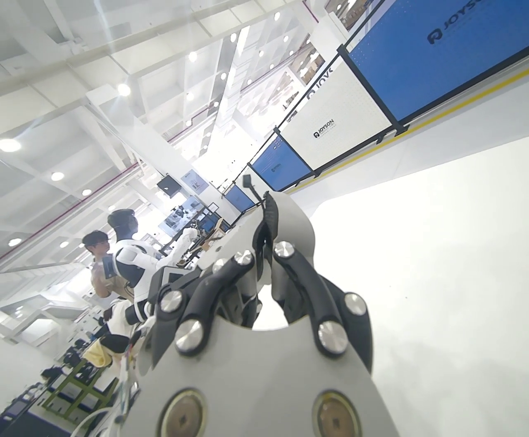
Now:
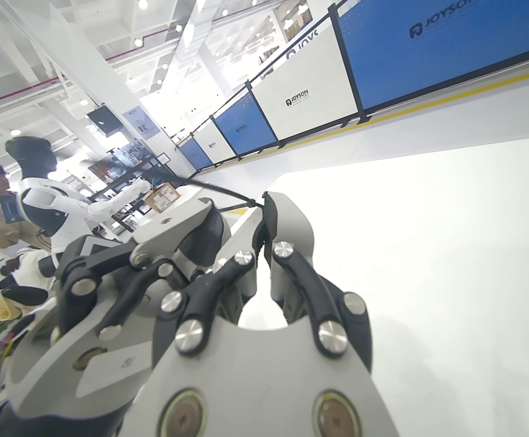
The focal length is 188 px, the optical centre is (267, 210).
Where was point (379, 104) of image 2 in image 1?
[413, 112]
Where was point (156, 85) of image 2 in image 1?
[203, 150]
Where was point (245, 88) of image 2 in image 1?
[274, 133]
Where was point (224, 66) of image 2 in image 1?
[254, 120]
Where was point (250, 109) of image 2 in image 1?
[281, 149]
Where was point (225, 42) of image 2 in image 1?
[252, 102]
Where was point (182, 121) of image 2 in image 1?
[225, 173]
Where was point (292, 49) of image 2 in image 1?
[312, 90]
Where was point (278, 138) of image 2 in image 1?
[313, 168]
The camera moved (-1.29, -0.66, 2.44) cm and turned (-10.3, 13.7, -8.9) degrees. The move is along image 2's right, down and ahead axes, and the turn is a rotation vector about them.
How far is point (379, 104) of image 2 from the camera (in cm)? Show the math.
Same point in image 1: (413, 112)
Lens distortion: small
Without the rotation = (413, 112) rotated by (10.3, -13.7, 8.9) degrees = (375, 104)
Disparity in x = 375 - 379 = -4 px, too small to triangulate
Depth by eye ≈ 196.3 cm
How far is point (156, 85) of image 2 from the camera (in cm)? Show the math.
Same point in image 1: (203, 150)
Lens distortion: small
Without the rotation = (203, 150) rotated by (10.3, -13.7, 8.9) degrees = (154, 84)
Disparity in x = 154 - 156 = -2 px, too small to triangulate
Depth by eye ≈ 510.9 cm
